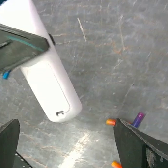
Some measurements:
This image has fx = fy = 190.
Input: Do you need to move left to be aligned with the remote at <43, 75>?
Output: yes
Input: How far ahead along the tool axis is the remote at <43, 75> from the TCP? A rough figure will do.
Output: roughly 7 cm
